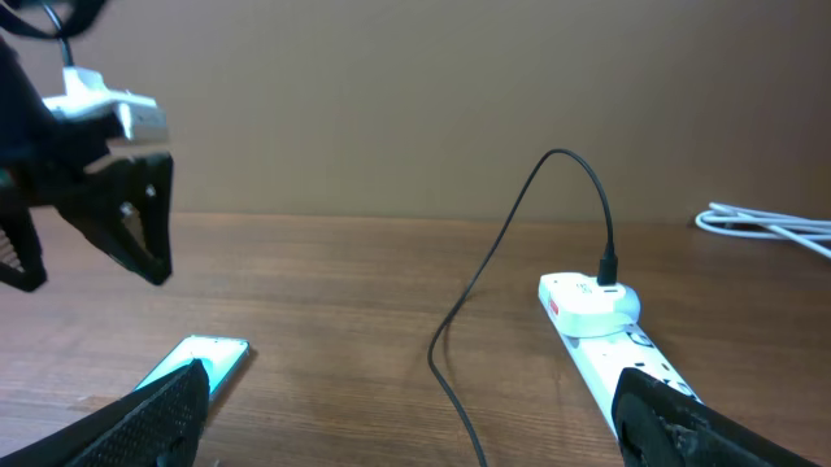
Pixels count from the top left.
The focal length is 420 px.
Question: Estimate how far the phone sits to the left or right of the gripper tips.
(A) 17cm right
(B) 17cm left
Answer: B

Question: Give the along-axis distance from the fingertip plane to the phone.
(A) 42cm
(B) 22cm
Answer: B

